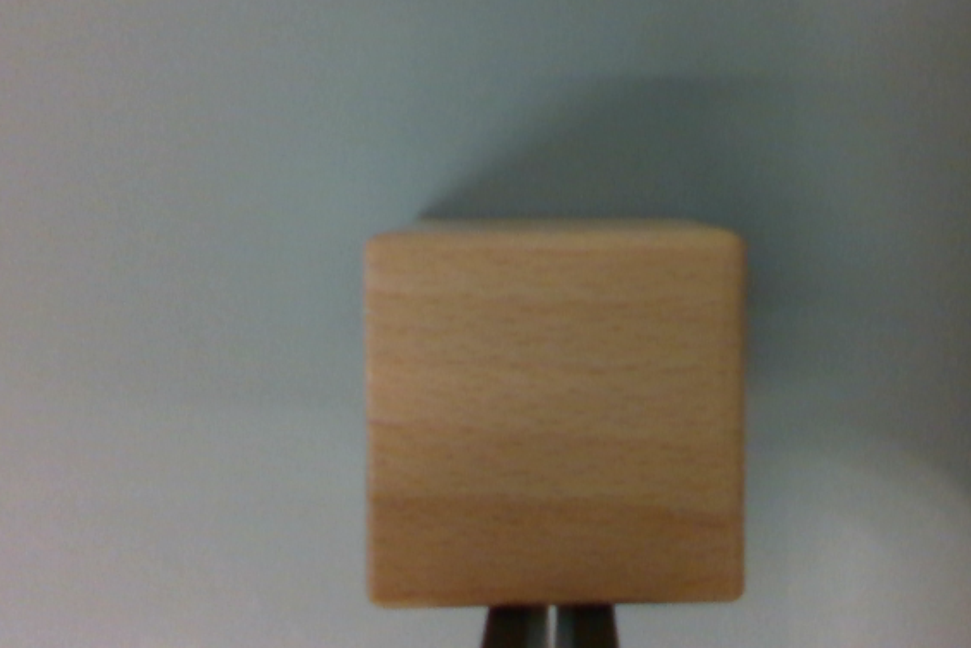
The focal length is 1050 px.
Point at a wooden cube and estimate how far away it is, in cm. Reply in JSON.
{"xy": [554, 413], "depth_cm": 11.4}
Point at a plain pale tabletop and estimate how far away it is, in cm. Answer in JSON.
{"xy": [205, 81], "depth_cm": 15.6}
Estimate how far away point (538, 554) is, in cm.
11.5
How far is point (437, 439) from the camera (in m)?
0.114
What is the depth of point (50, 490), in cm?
16.1
